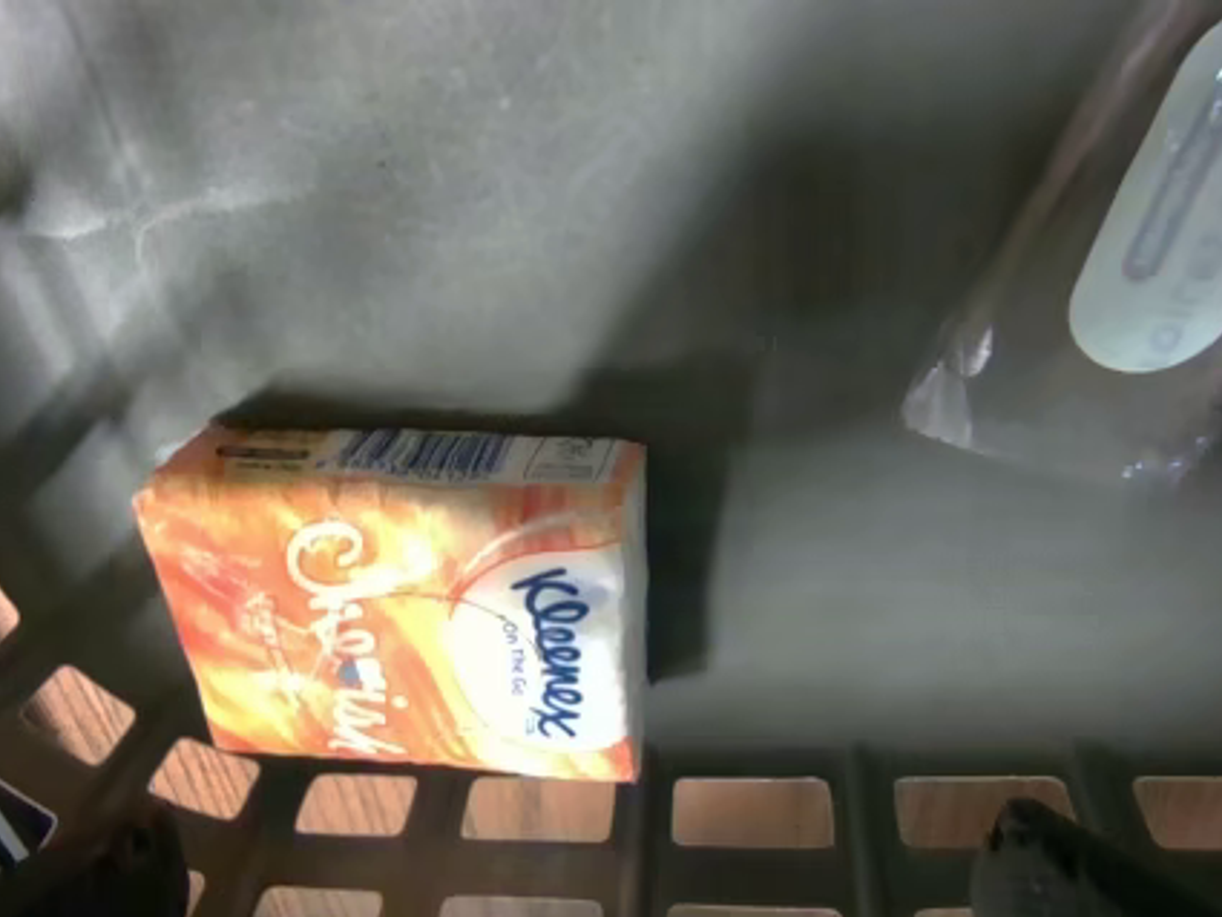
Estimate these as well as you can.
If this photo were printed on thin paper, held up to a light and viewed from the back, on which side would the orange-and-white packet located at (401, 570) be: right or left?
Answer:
Right.
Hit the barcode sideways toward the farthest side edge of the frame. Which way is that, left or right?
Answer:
Right.
